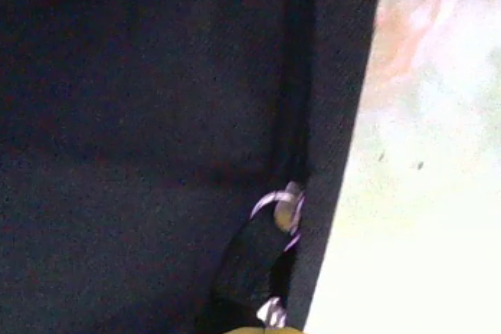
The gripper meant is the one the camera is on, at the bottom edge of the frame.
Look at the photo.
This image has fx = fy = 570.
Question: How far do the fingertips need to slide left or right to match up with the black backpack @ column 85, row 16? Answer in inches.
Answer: 1.9 to the left

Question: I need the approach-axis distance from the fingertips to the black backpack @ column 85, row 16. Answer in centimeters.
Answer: 7.5

